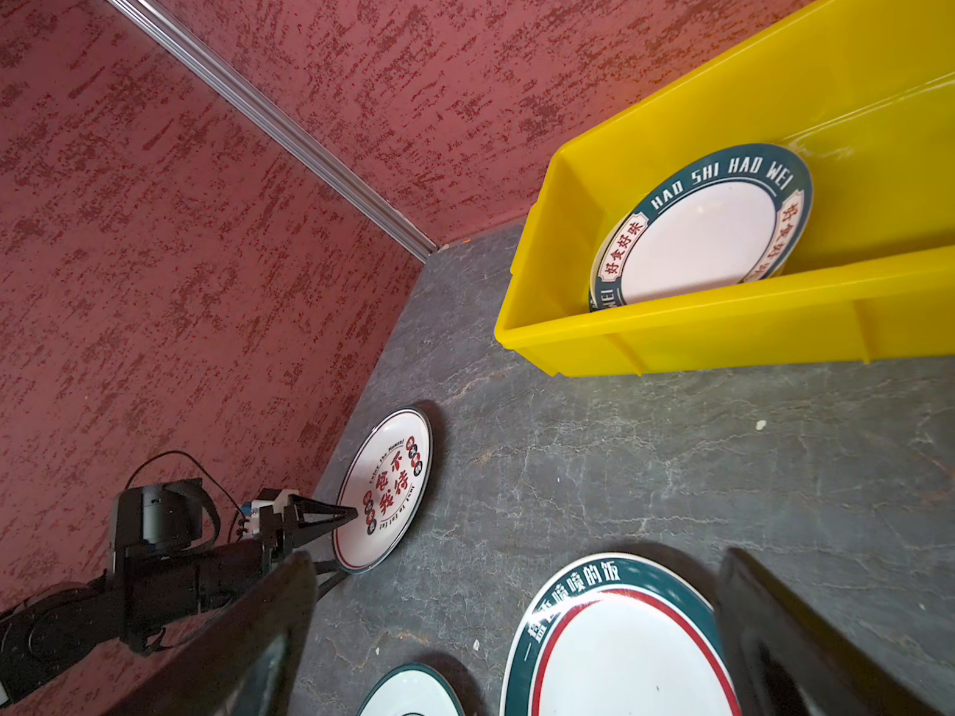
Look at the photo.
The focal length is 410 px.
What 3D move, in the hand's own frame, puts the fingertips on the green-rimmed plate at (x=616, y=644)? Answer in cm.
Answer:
right by 7.1 / down by 20.2 / forward by 10.1
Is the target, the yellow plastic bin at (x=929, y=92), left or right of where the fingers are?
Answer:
right
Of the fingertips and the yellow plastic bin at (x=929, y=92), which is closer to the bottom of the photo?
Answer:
the fingertips
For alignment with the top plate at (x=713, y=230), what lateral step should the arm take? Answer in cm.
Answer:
right by 16.6
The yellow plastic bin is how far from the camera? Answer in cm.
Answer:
30.4
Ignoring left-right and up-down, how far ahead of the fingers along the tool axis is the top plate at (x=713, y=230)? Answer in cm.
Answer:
28.2
